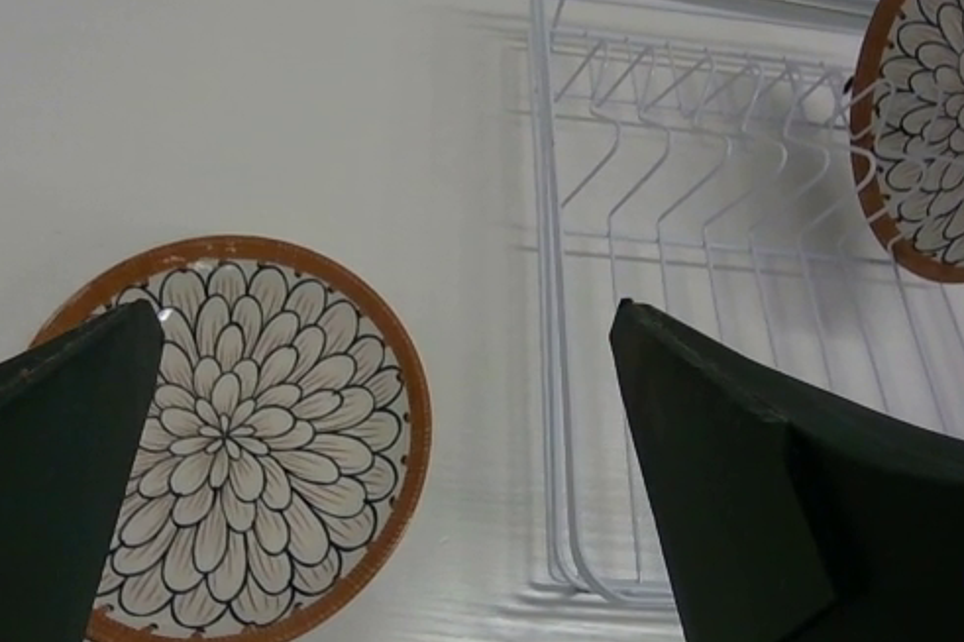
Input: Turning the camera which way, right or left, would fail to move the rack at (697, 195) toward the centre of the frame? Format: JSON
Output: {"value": "left"}
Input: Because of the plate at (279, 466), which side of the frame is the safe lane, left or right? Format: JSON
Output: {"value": "right"}
